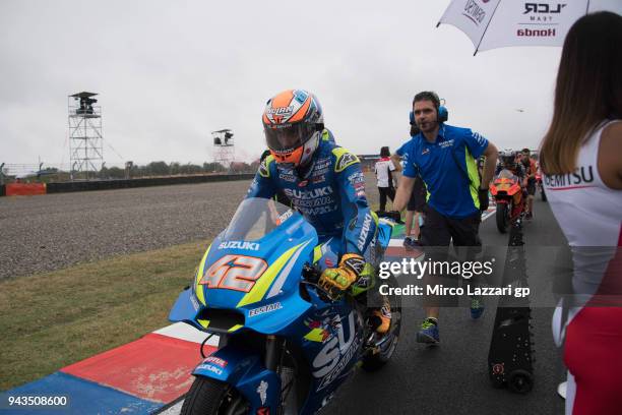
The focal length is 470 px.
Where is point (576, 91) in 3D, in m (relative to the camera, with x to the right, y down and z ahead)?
(0.90, -0.39, 1.59)

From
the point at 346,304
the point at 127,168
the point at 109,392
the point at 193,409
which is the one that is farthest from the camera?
the point at 127,168

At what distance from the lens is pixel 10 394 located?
3363 mm

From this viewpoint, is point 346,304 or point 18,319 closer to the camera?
point 346,304

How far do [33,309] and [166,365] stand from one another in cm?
251

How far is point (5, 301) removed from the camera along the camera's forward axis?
5719 mm

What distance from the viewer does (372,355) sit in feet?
12.0

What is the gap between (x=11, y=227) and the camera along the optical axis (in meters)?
13.5

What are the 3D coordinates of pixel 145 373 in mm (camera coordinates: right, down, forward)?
(-1298, 1306, 3691)

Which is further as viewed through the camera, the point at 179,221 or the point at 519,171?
the point at 179,221

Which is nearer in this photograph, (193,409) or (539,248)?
(193,409)

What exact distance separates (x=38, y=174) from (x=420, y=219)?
32.6 meters

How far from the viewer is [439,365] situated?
385cm

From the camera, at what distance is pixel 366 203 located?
3.10 m

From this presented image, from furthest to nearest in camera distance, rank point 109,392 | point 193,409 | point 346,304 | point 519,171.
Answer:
point 519,171, point 109,392, point 346,304, point 193,409

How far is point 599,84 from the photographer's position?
61.1 inches

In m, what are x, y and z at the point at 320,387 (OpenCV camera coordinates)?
(0.05, 0.96, 2.53)

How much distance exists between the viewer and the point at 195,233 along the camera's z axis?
1149cm

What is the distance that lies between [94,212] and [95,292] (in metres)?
12.3

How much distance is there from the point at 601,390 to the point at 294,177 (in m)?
2.29

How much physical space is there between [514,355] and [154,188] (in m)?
34.8

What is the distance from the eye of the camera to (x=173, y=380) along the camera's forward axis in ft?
11.7

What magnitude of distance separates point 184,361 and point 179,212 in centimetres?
1350
